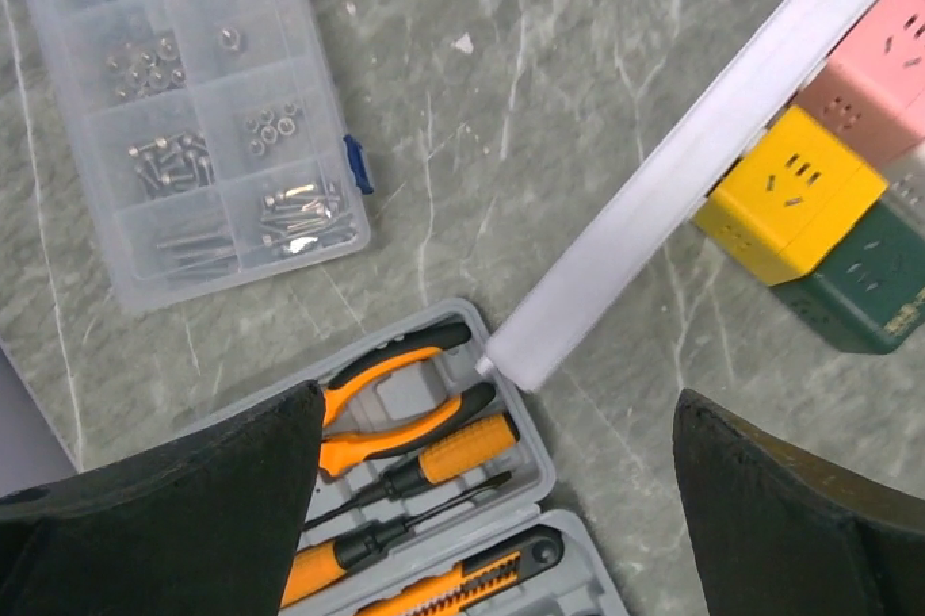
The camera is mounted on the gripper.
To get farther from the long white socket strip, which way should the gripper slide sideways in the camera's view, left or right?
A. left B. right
A
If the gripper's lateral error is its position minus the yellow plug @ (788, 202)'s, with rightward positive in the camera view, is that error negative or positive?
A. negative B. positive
A
